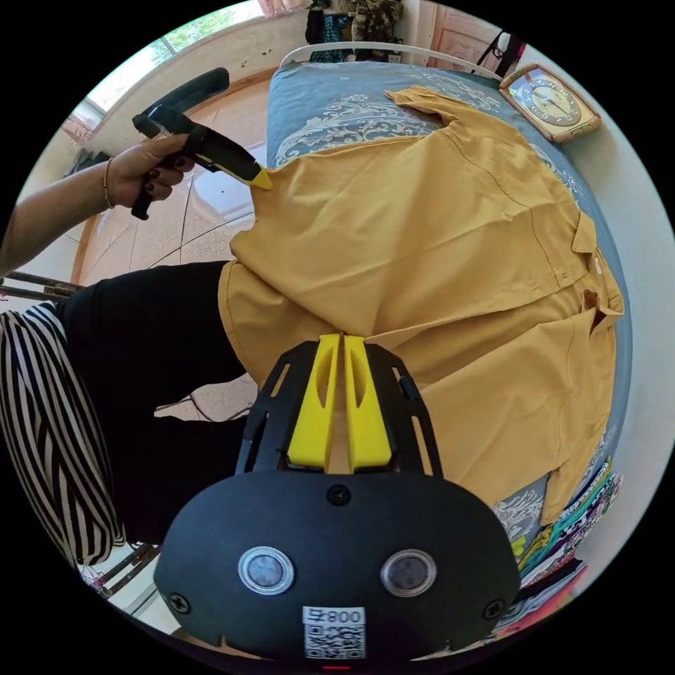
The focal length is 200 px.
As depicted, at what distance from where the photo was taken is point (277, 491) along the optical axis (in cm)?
4.4

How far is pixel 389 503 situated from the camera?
42mm

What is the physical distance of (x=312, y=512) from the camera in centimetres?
4.0

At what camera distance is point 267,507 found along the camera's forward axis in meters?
0.04

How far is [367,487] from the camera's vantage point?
1.80 inches
